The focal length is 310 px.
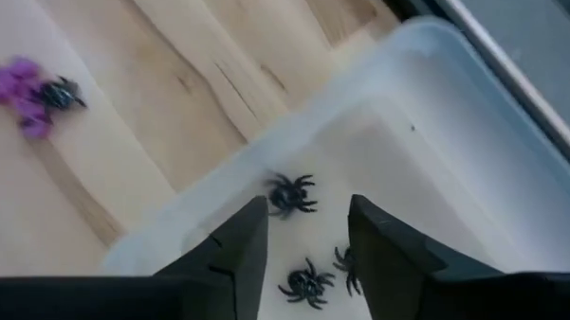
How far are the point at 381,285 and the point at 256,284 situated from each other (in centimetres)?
3.3

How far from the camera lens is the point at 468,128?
0.19m

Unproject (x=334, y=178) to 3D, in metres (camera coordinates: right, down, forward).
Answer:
(0.030, 0.011, 0.190)

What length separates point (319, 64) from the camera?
0.20 meters

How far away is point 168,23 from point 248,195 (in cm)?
12.5

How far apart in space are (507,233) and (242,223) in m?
0.18

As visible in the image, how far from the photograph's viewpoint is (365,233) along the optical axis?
0.291 ft

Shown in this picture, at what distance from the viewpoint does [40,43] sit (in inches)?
7.82

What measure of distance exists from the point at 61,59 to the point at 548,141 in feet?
1.01

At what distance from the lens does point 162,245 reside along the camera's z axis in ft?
0.61

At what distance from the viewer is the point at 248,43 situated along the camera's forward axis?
201 millimetres

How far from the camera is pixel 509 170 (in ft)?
0.62

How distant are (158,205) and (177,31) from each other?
4.46 inches

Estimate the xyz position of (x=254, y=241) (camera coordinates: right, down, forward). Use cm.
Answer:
(-0.7, 2.0, 7.6)

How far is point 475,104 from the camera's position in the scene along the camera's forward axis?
195mm

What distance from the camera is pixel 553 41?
0.660ft

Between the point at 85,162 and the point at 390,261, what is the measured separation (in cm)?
19.1

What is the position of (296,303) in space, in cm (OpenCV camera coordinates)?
(0.7, 8.5, 18.2)
